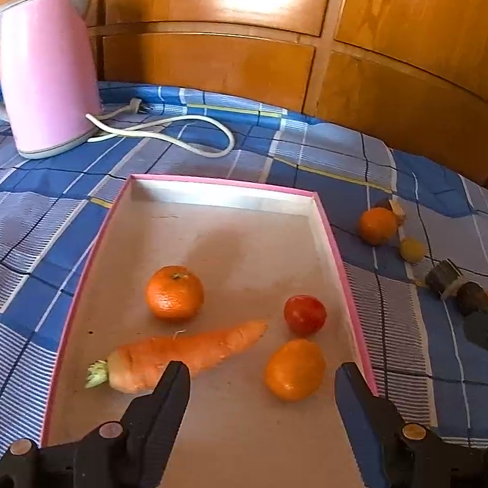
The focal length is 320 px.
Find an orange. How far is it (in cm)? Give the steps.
Location: (294, 372)
Endpoints: (269, 390), (321, 351)
Size in pixels = √((321 − 269)² + (390 − 351)²) = 65 px
Real size ≈ 4.0 cm
Depth = focal length × real size ÷ size in pixels = 320 × 4.0 ÷ 65 = 19.7 cm
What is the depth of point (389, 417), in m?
0.081
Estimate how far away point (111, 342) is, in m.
0.199
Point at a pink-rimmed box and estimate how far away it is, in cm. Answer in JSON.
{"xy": [262, 484], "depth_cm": 15.8}
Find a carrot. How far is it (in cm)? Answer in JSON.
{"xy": [134, 368], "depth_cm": 16.3}
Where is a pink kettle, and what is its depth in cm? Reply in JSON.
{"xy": [47, 69], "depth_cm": 26.6}
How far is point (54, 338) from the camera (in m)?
0.198
